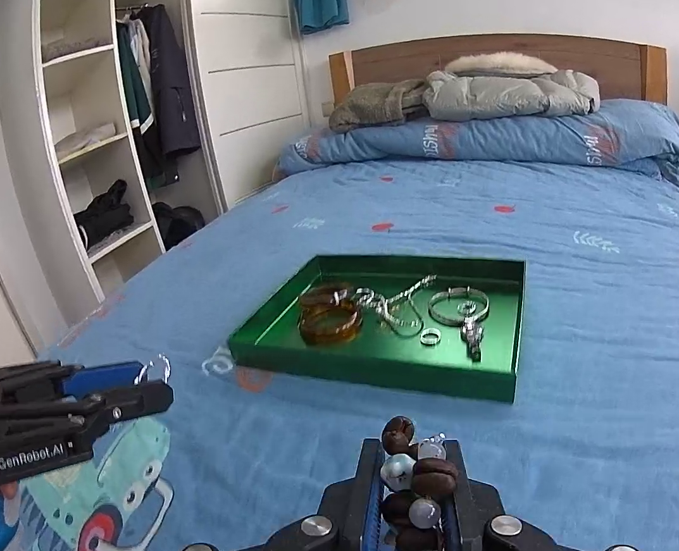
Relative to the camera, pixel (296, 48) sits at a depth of 190.2 centimeters.
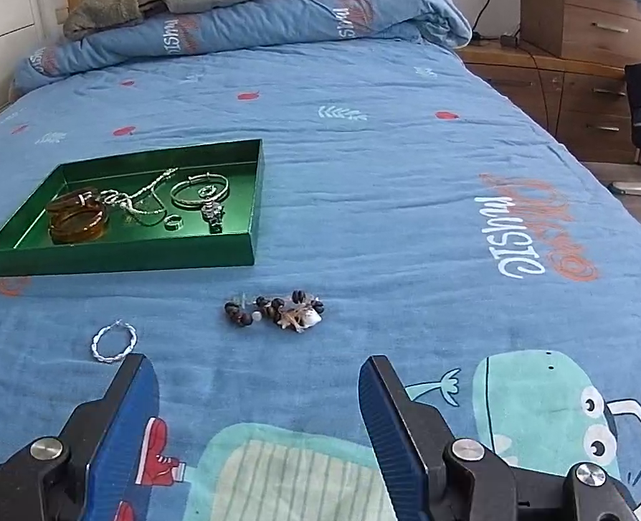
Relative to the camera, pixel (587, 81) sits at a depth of 140.6 centimeters.
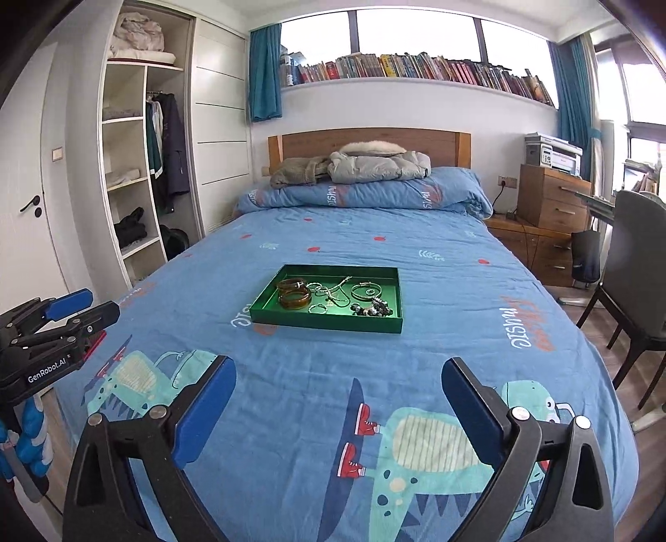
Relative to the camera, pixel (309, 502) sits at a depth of 21.1 centimeters.
